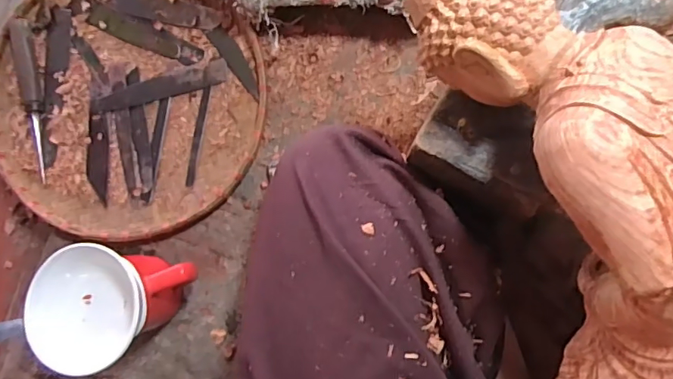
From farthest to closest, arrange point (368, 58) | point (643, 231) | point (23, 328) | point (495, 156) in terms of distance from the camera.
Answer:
1. point (368, 58)
2. point (23, 328)
3. point (495, 156)
4. point (643, 231)

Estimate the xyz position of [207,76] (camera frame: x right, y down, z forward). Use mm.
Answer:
(-134, -118, 507)

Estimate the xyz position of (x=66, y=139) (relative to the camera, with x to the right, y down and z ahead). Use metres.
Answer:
(-0.288, -0.053, 0.517)

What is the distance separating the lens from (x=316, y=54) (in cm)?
49.1

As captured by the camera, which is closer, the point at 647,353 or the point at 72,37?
the point at 647,353

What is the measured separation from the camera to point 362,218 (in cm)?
35.2

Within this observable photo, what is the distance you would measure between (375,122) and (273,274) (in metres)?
0.19

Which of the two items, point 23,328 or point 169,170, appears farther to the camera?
point 169,170

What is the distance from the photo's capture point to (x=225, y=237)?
50.3cm

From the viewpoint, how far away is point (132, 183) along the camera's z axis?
1.688ft

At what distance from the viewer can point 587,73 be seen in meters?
0.24

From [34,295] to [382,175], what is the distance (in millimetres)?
293

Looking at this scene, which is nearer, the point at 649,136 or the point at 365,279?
the point at 649,136

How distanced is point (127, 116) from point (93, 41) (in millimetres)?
91

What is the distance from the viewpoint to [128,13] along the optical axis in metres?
0.51

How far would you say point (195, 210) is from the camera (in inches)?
19.41

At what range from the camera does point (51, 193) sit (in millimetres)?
520

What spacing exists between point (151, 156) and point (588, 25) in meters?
0.41

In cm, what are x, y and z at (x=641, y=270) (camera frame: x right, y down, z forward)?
(13.5, 3.6, 22.4)

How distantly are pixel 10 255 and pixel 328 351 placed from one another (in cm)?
44.6

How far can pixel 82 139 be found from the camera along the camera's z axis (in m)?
0.52

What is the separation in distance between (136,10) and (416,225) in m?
0.38

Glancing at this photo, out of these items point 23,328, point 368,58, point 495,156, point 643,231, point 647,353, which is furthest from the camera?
point 368,58
